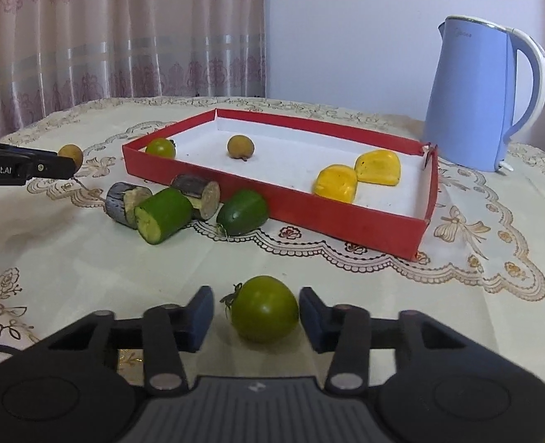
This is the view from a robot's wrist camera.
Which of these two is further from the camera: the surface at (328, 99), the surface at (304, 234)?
surface at (328, 99)
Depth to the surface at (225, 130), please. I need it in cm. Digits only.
44.6
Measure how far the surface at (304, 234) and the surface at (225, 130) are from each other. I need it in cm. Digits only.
26.9
